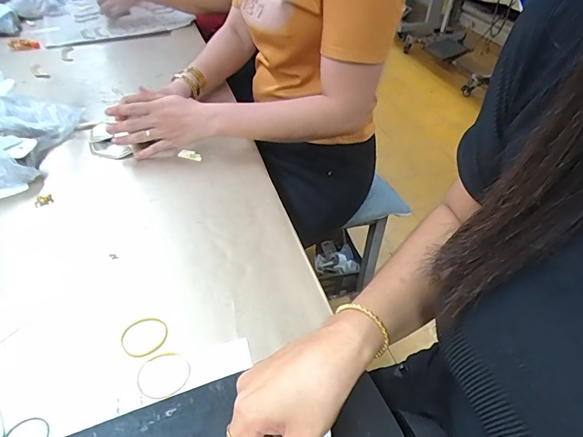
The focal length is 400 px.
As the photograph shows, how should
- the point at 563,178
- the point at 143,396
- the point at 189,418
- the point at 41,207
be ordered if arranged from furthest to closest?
1. the point at 41,207
2. the point at 143,396
3. the point at 189,418
4. the point at 563,178

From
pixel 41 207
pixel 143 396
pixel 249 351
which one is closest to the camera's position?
pixel 143 396

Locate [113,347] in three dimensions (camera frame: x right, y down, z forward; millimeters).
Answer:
(-174, 127, 396)

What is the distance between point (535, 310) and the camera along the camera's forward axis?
20.1cm

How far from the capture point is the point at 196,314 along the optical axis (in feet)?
1.41

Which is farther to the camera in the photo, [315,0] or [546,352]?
[315,0]

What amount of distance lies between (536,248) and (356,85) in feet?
1.50

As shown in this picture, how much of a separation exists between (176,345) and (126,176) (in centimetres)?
31.4

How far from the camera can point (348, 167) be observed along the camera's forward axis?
2.559ft

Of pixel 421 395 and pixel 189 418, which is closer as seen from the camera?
pixel 189 418

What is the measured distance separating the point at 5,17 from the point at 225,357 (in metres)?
1.03

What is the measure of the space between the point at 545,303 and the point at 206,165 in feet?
1.73

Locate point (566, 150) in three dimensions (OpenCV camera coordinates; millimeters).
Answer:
(119, -29, 175)

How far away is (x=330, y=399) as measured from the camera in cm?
27.2

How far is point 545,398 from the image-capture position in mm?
196

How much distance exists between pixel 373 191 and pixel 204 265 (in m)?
0.51

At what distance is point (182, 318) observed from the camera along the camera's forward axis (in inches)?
16.70

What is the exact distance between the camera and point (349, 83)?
0.60 meters

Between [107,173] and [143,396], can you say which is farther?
[107,173]

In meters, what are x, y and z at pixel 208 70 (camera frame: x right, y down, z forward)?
(-0.158, -0.284, 0.775)

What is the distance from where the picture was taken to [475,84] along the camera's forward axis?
2.39 meters

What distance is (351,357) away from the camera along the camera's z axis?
0.28 metres

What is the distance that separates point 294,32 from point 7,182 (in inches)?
18.25
